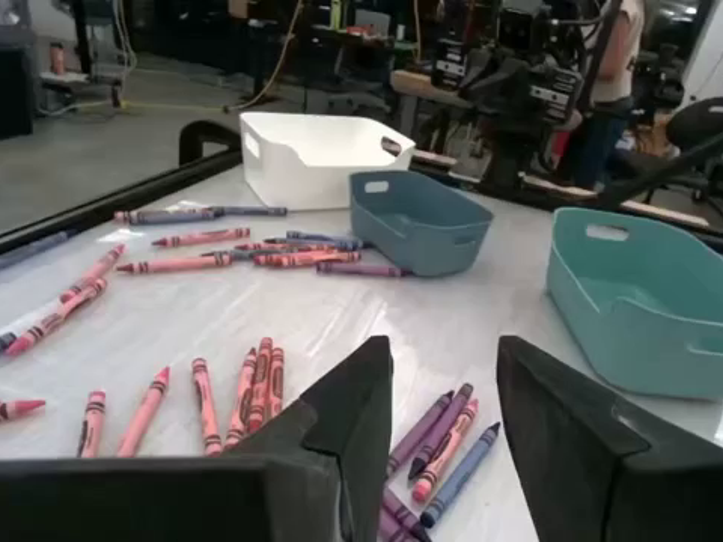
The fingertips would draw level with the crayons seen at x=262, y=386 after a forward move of 6.6 inches.
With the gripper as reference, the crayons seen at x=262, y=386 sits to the left.
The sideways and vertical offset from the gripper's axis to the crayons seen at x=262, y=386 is 3.8 inches left and 4.5 inches down.
